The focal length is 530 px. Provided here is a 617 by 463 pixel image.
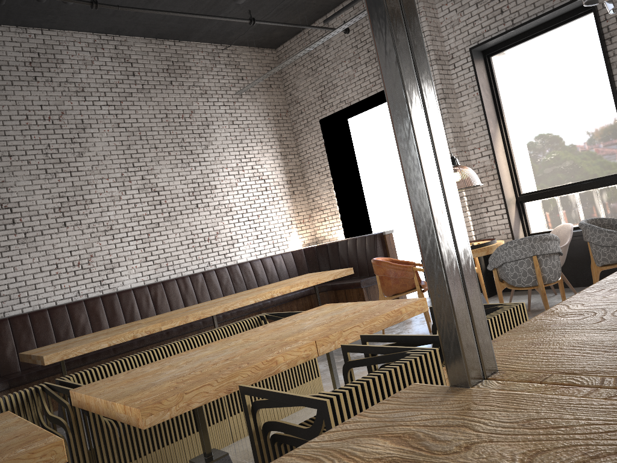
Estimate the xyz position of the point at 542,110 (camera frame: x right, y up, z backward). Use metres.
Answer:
(3.05, 1.44, -6.97)

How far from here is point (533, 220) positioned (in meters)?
7.27

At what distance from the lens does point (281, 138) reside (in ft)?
33.0

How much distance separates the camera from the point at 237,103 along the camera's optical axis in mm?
9544

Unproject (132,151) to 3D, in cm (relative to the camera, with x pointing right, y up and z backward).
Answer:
(-267, 105, -813)

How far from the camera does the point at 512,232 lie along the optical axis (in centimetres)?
713

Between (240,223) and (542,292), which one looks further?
(240,223)

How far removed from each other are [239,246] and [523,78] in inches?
199

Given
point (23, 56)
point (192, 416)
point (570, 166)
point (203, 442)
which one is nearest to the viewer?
point (203, 442)

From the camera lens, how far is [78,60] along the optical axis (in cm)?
783

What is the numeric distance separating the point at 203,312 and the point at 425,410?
550cm

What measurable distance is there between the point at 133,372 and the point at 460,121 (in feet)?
19.3

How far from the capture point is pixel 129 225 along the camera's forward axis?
7.92 m

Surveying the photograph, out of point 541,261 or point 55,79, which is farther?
point 55,79

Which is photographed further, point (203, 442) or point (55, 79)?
point (55, 79)

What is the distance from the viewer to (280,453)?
2.47 metres

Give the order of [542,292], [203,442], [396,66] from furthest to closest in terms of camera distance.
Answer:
1. [542,292]
2. [203,442]
3. [396,66]

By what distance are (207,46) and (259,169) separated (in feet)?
7.55

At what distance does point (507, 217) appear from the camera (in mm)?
7152

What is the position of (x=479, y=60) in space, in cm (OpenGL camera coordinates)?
(233, 218, -728)

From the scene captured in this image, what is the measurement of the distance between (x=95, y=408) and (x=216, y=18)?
521 cm

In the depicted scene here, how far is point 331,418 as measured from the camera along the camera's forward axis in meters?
1.93

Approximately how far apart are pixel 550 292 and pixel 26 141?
7.12 meters
